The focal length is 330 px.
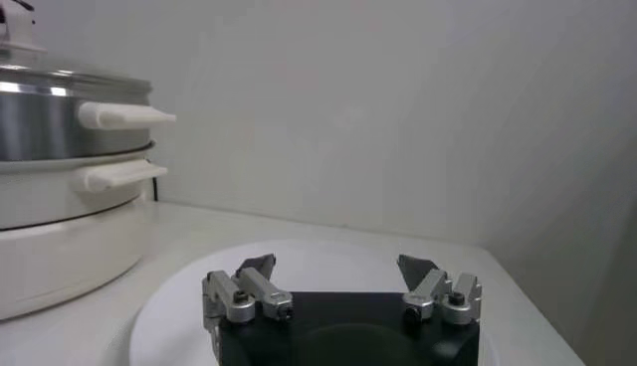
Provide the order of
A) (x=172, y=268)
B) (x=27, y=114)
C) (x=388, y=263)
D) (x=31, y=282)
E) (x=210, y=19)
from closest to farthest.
(x=27, y=114)
(x=31, y=282)
(x=172, y=268)
(x=388, y=263)
(x=210, y=19)

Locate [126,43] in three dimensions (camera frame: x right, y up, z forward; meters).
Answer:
(-0.369, 0.267, 0.610)

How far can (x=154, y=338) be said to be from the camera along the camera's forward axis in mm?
268

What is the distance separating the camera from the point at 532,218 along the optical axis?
572 mm

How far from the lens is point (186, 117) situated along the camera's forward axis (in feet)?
2.04

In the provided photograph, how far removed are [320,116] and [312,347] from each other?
1.617ft

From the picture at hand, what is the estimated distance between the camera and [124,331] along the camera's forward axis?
30.1 centimetres

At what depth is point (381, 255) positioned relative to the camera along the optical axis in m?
0.49

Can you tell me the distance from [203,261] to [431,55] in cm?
46.4

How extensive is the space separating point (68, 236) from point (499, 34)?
0.63 m

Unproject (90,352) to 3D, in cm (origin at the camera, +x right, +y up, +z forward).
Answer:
(-19.7, -14.3, 27.5)

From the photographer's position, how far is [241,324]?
0.14 m

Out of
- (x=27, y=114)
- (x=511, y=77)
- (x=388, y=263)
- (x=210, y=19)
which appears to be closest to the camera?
(x=27, y=114)

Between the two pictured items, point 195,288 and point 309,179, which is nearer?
point 195,288

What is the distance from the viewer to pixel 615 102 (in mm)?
511

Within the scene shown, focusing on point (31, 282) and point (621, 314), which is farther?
point (621, 314)

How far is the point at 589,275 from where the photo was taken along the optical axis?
1.902 ft

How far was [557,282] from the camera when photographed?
0.59 metres

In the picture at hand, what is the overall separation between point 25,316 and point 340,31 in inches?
21.55

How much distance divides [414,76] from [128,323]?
20.45 inches

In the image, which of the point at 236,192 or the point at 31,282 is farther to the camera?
the point at 236,192

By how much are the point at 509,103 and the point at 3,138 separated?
2.072 ft

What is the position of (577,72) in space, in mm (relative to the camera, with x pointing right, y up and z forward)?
(402, 177, 508)
